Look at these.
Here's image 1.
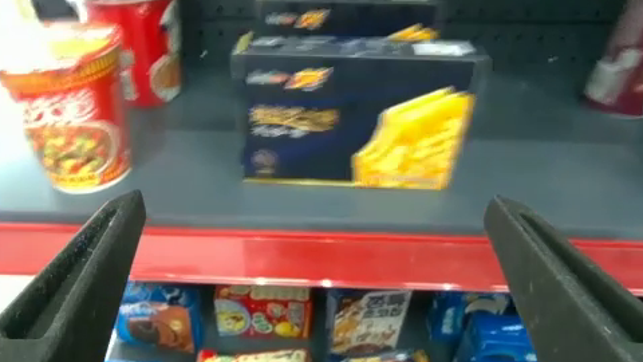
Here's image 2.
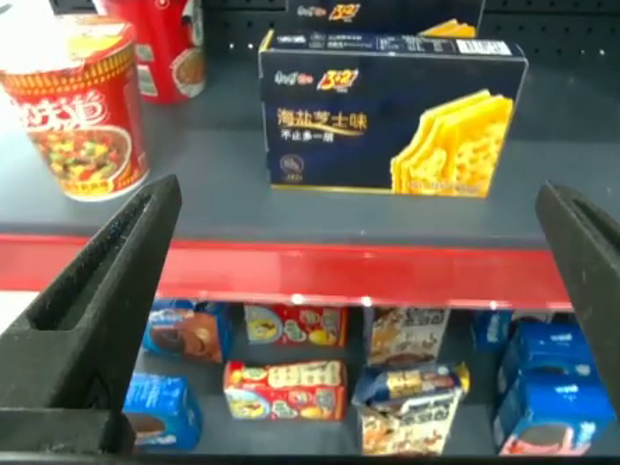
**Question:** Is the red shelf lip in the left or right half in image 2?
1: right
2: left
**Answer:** 1

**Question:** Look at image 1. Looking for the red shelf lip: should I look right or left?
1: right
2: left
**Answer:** 2

